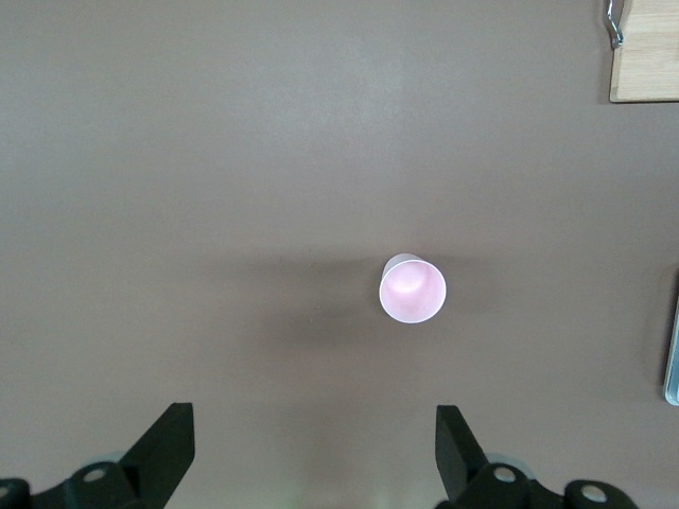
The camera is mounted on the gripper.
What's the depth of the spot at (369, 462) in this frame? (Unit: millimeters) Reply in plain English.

Relative to the camera, the spot at (369, 462) sits at a depth of 624 millimeters.

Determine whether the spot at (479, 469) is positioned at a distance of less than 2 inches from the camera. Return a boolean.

false

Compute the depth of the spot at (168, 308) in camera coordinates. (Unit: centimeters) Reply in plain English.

The spot at (168, 308) sits 57.4 centimeters from the camera.

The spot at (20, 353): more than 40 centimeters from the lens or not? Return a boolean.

true

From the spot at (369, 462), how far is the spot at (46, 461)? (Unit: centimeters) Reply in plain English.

In the real scene, the spot at (369, 462) and the spot at (46, 461) are separated by 50.5 centimeters, point to point.

